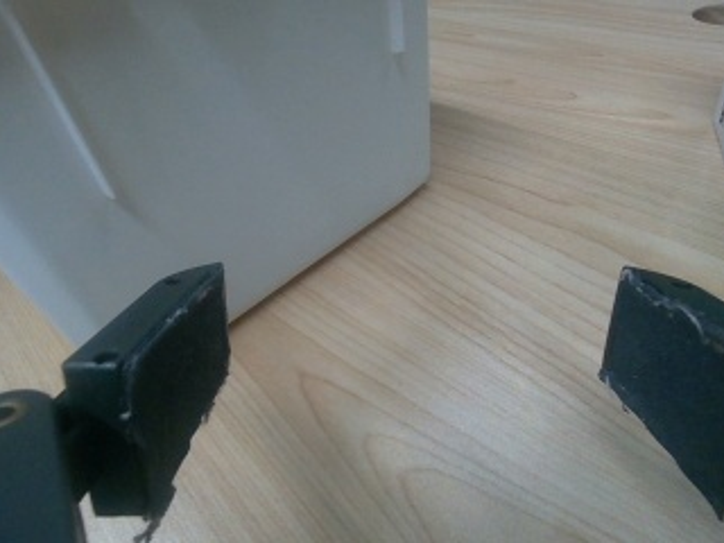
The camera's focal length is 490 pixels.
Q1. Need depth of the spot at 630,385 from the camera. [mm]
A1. 89

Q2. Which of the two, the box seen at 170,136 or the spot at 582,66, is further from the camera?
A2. spot at 582,66

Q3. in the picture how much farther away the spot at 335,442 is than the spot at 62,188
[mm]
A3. 25

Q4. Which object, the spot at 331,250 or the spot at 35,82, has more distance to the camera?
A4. spot at 331,250

